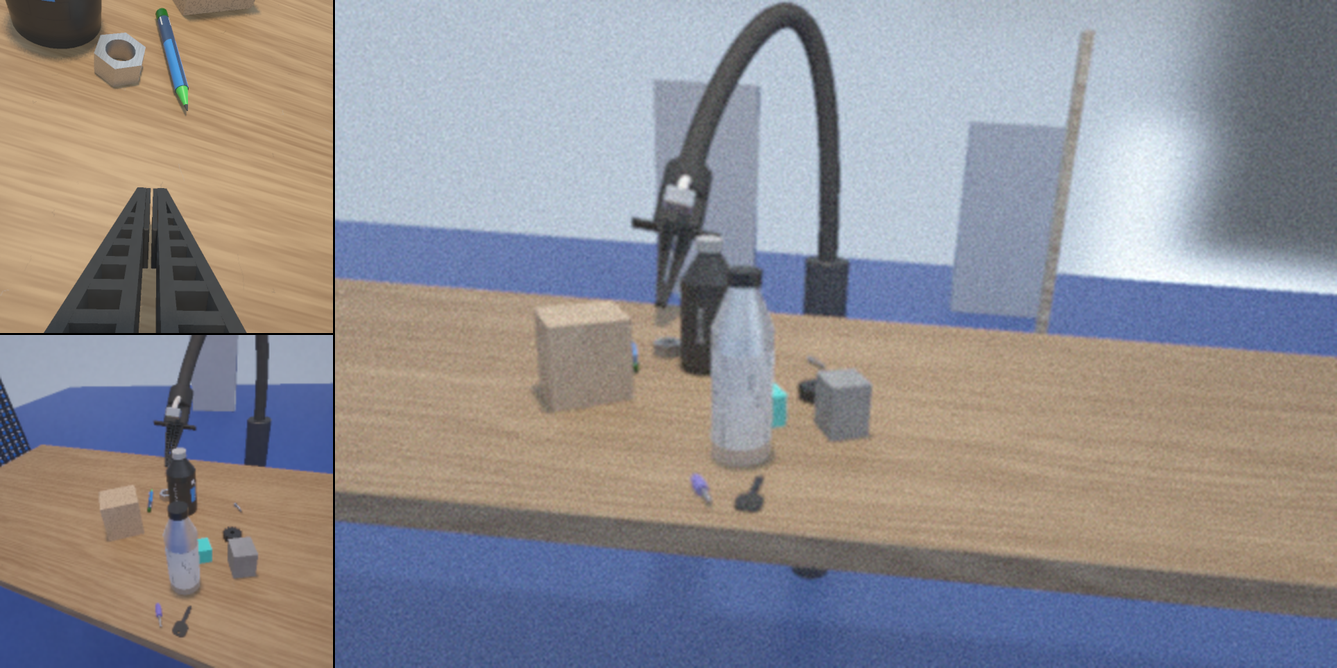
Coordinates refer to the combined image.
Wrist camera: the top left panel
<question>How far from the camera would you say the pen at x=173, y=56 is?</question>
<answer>0.21 meters</answer>
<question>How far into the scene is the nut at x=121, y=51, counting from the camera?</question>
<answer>0.20 meters</answer>
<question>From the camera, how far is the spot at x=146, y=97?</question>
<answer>0.20 meters</answer>
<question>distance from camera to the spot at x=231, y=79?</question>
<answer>0.23 meters</answer>
